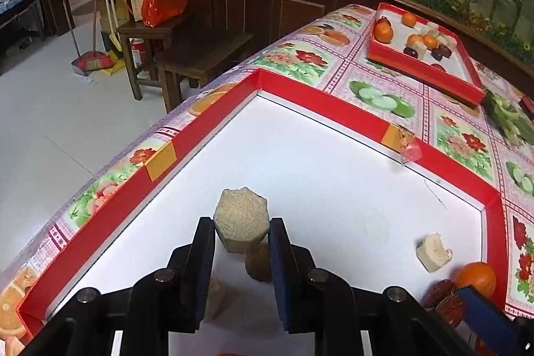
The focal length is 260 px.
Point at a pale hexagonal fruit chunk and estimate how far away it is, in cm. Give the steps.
Pixel: (242, 222)
Edge pixels: (238, 189), (244, 253)
Size in pixels = sqrt((244 - 238)**2 + (253 - 189)**2) = 64 px
Actual size ~ 3.0 cm
Distance = focal length * actual size / size in pixels = 260 * 3.0 / 64 = 12.2 cm
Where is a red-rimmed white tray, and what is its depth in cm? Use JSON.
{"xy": [458, 79], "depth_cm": 26.6}
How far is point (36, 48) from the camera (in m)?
2.319
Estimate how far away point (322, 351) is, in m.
0.049
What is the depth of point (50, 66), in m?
1.926
